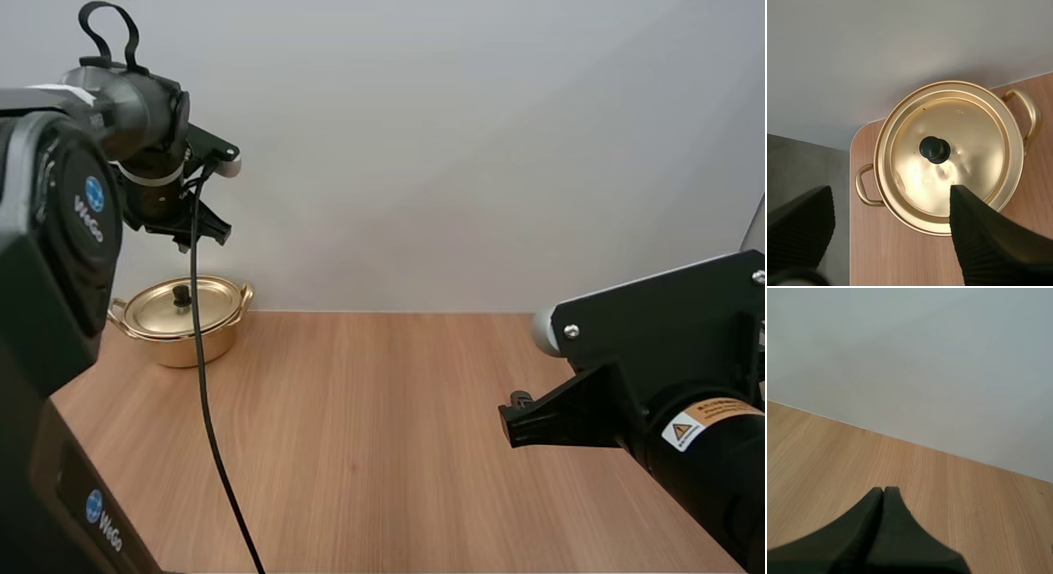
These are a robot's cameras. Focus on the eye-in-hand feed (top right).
1. Is the width of the black knob at (934, 149) above 2 cm?
Options: Yes | No
Yes
2. I'd like the distance from the camera to the black knob at (934, 149).
Options: 24.8 cm | 11.1 cm | 16.6 cm | 37.1 cm
24.8 cm
